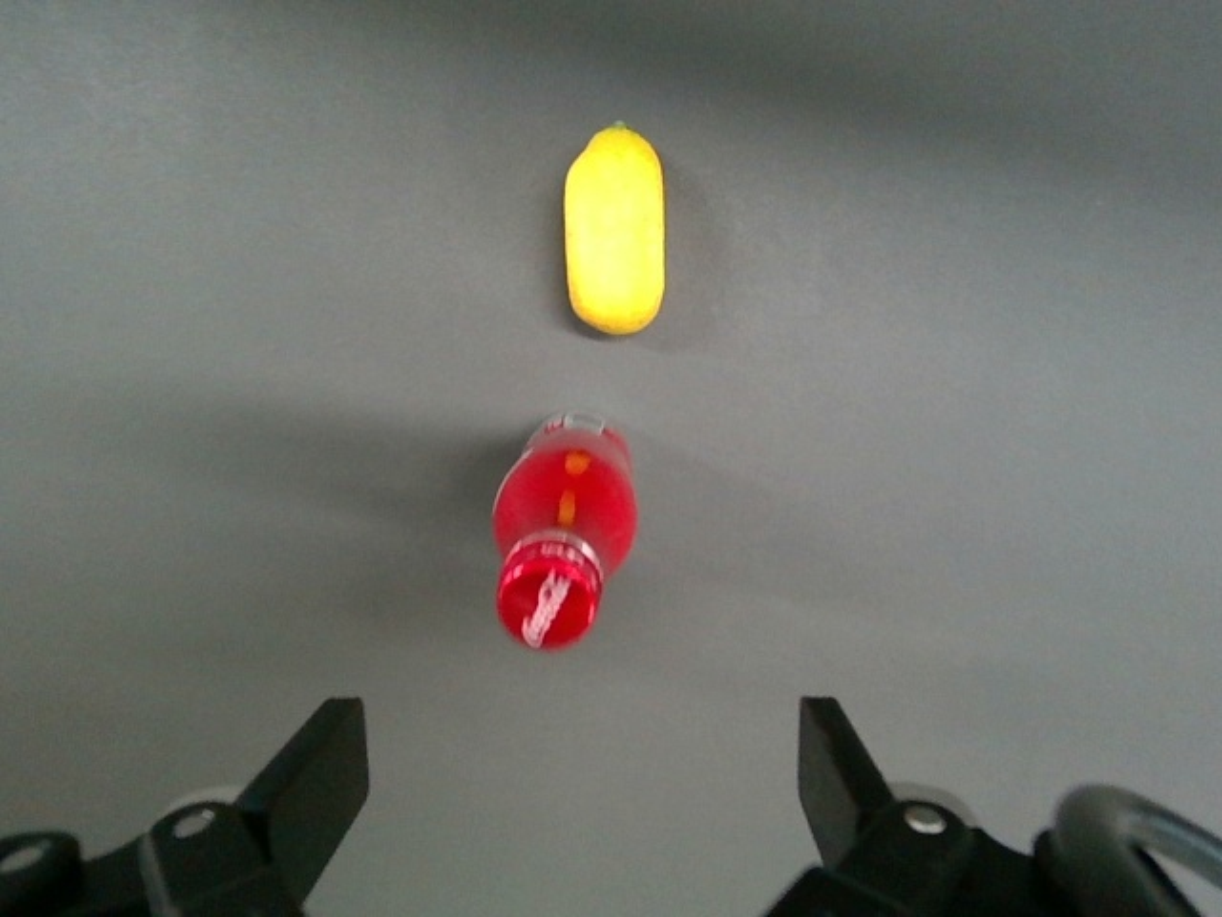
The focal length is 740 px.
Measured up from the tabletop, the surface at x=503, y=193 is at 0.0 cm.
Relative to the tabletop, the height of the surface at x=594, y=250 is 5.0 cm.
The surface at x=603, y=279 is 5.0 cm above the tabletop.
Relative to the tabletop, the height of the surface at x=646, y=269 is 4.8 cm.
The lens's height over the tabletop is 34.8 cm.
